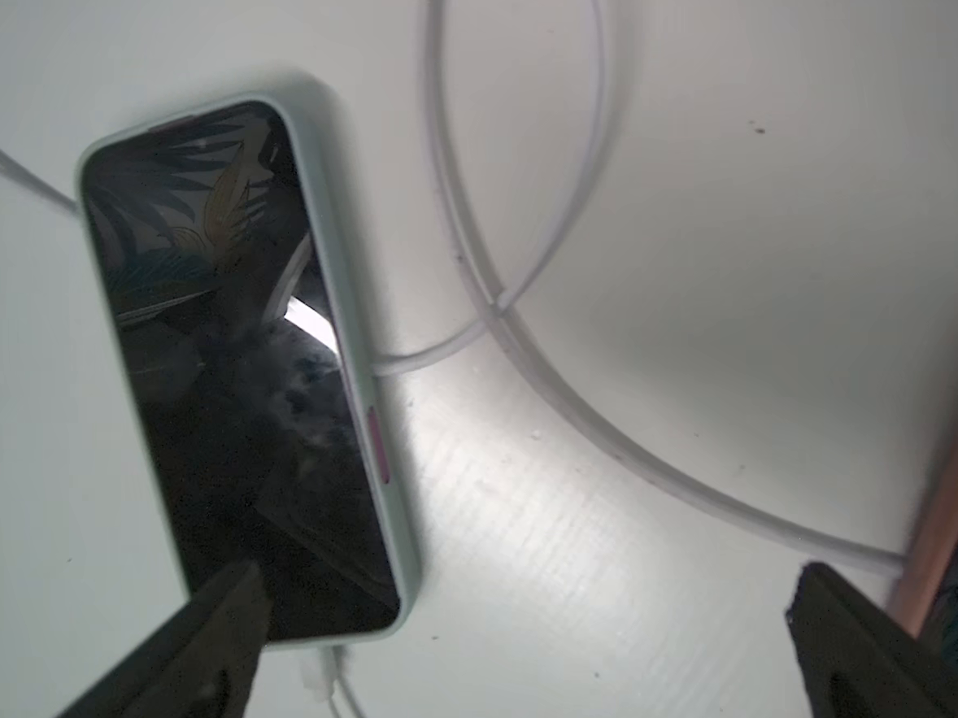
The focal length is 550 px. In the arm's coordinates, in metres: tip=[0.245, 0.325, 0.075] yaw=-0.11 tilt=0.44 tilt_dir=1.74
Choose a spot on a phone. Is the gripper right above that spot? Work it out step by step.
Phone: at (209, 216)
Where the gripper would land: (556, 459)
Error right in the picture ≈ -0.098 m
Error up in the picture ≈ 0.064 m
Picture right, in the arm's axes = (cos(yaw), sin(yaw)) = (cos(-0.11), sin(-0.11)) = (0.994, -0.110)
Picture up, in the arm's axes = (-sin(yaw), cos(yaw)) = (0.110, 0.994)
Move = error right * picture right + error up * picture up = -0.098 * (0.994, -0.110) + 0.064 * (0.110, 0.994) = (-0.090, 0.074) m
Target = tip + move = (0.245, 0.325) + (-0.090, 0.074) = (0.155, 0.399) m
Length of the move = sqrt((-0.090)^2 + 0.074^2) = 0.117 m
Lined up (within 0.02 m)? 0.117 >= 0.02, so no
